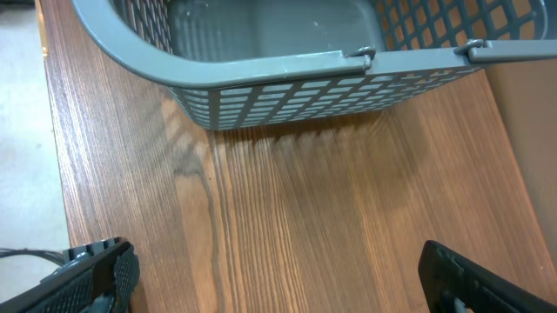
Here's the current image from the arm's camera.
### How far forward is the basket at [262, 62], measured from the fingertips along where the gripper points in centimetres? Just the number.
11.0

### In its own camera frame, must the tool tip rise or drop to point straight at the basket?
up

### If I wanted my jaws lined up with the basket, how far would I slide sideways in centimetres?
left 1.0

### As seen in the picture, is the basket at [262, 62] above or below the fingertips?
above

